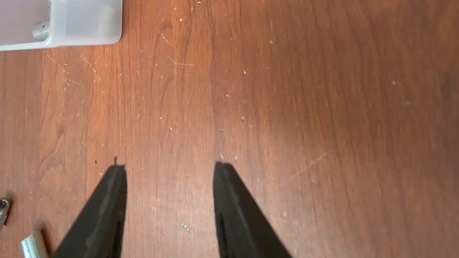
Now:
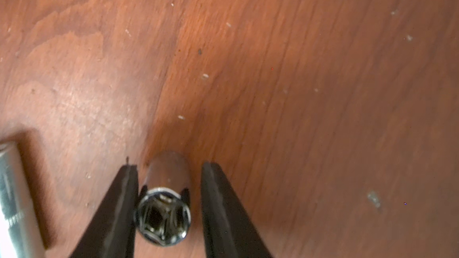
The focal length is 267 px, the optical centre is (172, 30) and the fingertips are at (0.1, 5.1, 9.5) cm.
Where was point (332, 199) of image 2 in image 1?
[166, 232]
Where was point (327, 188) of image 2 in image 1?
[163, 225]
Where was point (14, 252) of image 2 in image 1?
out of view
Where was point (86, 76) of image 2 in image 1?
[60, 187]
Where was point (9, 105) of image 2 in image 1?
[37, 210]
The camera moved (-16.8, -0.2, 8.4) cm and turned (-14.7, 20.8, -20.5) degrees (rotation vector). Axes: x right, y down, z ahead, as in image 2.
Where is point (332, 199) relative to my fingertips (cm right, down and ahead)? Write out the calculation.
Same point in image 1: (166, 232)
Lens distortion: small
Corrected for the turn = (166, 232) rotated by (14.7, -20.8, 20.5) degrees = (14, 126)
Parallax in x = 14 - 332 = -318 px
Pixels from centre = 14 - 172 = -158 px
Depth = (focal length * move right - pixels from centre * move ahead) / parallax = (267 * (-16.8) - (-158) * 8.4) / (-318) = (-4485.6 - (-1327.2)) / (-318) = -3158.4 / (-318) = 9.9 cm
Right of the camera: about 6.0 cm
Down from the camera: about 5.9 cm
From the fingertips = (right, down, depth) - fingertips = (6.0, 5.9, 9.9) - (0.1, 5.1, 9.5) = (5.9, 0.8, 0.4) cm
Between the fingers? no
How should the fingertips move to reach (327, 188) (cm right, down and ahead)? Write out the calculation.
Same point in image 1: (163, 225)
Lens distortion: small
Corrected for the turn = (163, 225) rotated by (14.7, -20.8, 20.5) degrees = (13, 120)
Parallax in x = 13 - 327 = -314 px
Pixels from centre = 13 - 172 = -159 px
Depth = (focal length * move right - pixels from centre * move ahead) / parallax = (267 * (-16.8) - (-159) * 8.4) / (-314) = (-4485.6 - (-1335.6)) / (-314) = -3150 / (-314) = 10.0 cm
Right of the camera: about 5.9 cm
Down from the camera: about 5.6 cm
From the fingertips = (right, down, depth) - fingertips = (5.9, 5.6, 10.0) - (0.1, 5.1, 9.5) = (5.8, 0.5, 0.5) cm
Between the fingers? no
